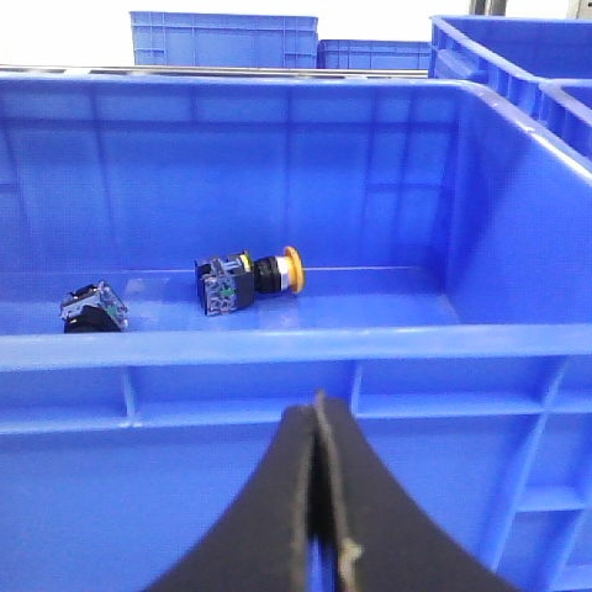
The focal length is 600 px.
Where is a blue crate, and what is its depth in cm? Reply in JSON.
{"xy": [167, 37], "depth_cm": 116.4}
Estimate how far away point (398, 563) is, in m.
0.07
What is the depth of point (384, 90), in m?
0.43
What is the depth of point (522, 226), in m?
0.36
